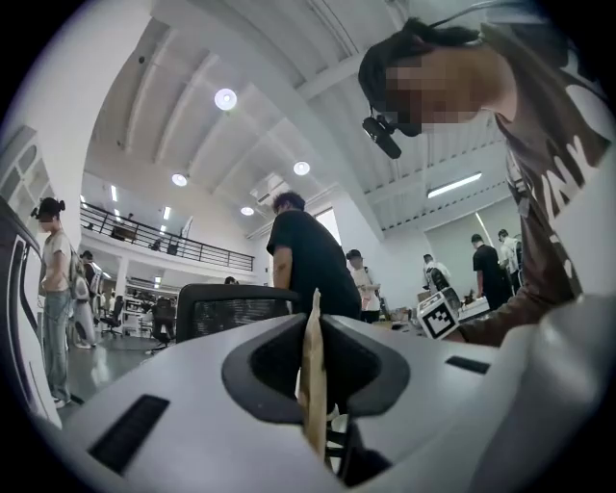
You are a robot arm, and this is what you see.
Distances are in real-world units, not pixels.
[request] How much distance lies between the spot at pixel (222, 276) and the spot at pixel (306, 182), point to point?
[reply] I get 16.7 feet.
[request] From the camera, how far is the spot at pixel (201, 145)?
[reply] Estimated at 12.2 feet.
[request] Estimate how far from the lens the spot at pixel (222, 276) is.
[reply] Roughly 17.8 feet from the viewpoint.
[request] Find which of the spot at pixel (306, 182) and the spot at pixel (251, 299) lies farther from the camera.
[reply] It's the spot at pixel (306, 182).
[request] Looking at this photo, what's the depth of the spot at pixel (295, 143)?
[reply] The depth is 12.7 feet.
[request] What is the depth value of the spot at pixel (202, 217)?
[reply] About 17.8 feet.
